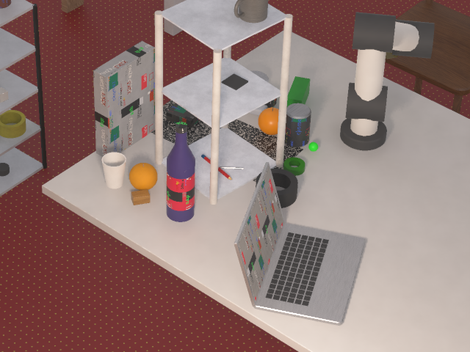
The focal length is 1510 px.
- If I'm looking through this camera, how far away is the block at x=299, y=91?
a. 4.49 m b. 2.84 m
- a.
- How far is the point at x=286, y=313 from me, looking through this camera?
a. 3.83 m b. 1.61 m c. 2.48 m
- a.
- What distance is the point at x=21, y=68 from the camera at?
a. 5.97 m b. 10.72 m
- a.
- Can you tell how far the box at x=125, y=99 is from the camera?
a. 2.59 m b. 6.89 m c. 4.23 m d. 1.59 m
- c.
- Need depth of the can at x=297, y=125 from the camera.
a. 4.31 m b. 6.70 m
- a.
